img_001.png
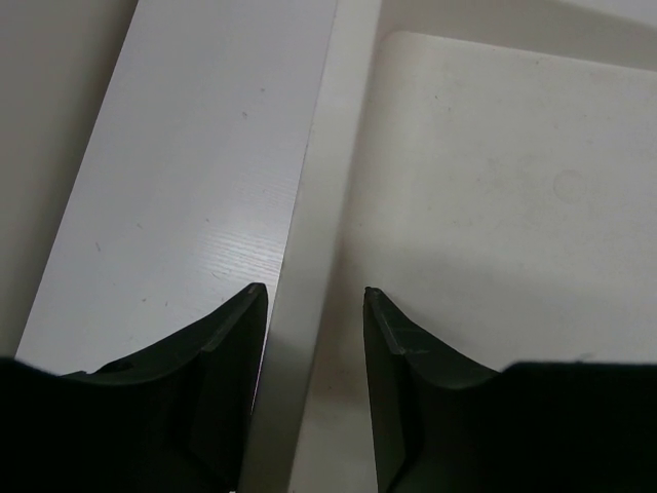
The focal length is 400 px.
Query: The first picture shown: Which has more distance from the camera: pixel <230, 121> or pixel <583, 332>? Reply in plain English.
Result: In terms of distance to the camera, between pixel <583, 332> and pixel <230, 121> the larger belongs to pixel <230, 121>.
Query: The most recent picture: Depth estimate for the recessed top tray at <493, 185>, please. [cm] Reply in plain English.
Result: The recessed top tray at <493, 185> appears at a camera distance of 15.2 cm.
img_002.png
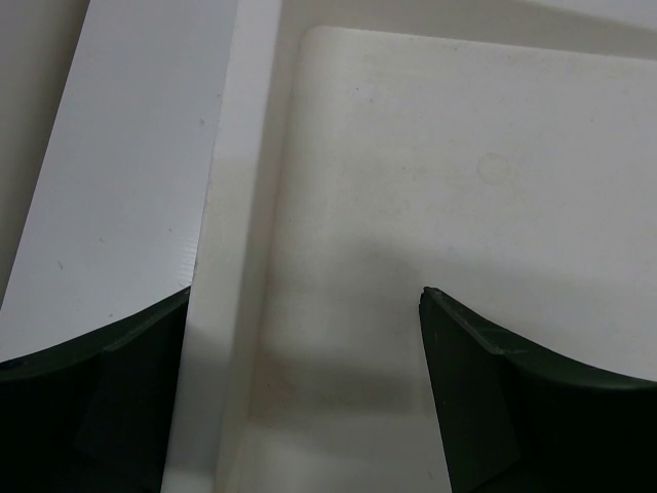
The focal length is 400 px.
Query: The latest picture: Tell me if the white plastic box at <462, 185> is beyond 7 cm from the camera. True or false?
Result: true
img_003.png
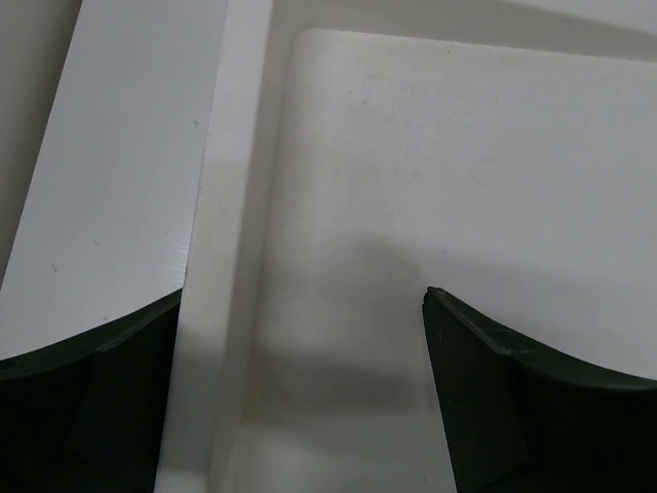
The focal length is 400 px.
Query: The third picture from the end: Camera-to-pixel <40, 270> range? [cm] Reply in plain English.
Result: The scene depth at pixel <40, 270> is 41.1 cm.
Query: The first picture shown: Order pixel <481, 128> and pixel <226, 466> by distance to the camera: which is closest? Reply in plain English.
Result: Of pixel <481, 128> and pixel <226, 466>, nearest the camera position is pixel <226, 466>.
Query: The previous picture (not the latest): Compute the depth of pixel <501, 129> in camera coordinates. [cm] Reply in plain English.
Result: Pixel <501, 129> appears at a camera distance of 15.2 cm.
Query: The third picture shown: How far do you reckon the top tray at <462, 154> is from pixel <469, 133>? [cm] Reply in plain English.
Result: Measured point to point, the top tray at <462, 154> and pixel <469, 133> are 0.9 cm apart.
